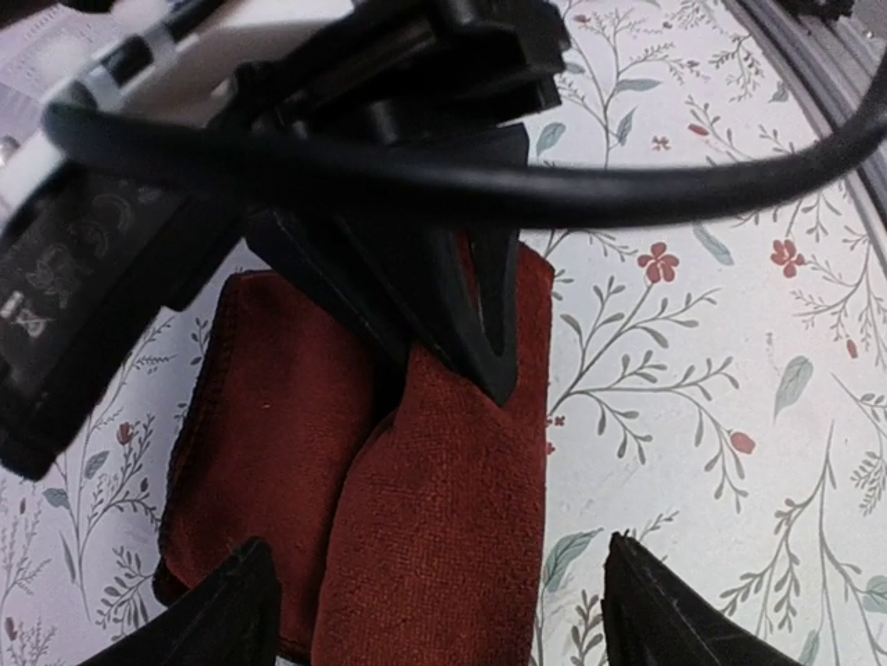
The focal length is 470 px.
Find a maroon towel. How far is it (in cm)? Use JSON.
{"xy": [435, 555], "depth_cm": 9.9}
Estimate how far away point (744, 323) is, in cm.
16.0
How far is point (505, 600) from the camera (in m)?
0.099
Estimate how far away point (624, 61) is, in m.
0.229
